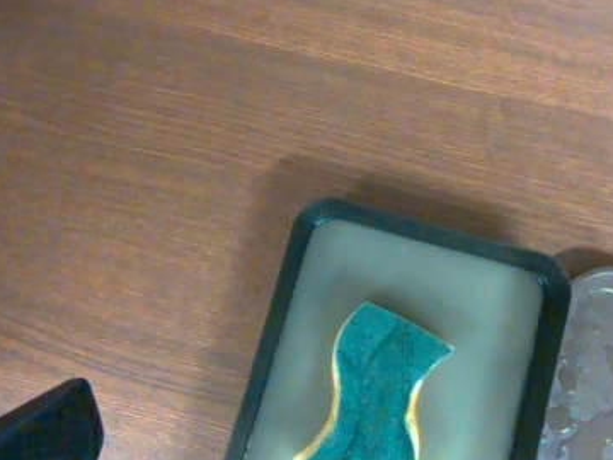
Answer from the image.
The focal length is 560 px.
Prompt: Judge whether the point at (x=205, y=147) lies more than 20 cm away from the camera.
[A] No
[B] Yes
Response: B

Prompt: Could you estimate how far the point at (x=429, y=99) is from the camera?
[A] 42.4 cm
[B] 68.4 cm
[C] 110.3 cm
[D] 26.3 cm
Response: A

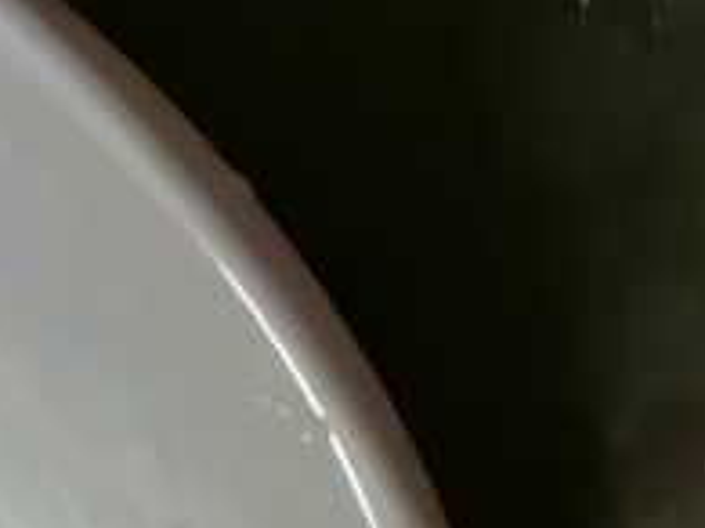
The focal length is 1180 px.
Prompt: Judge whether the point at (x=366, y=363) lies more than 4.7 cm away from the camera.
[A] No
[B] Yes
Response: B

Prompt: Could you estimate how far the point at (x=453, y=320) is from the camera?
[A] 18.0 cm
[B] 33.7 cm
[C] 9.7 cm
Response: C

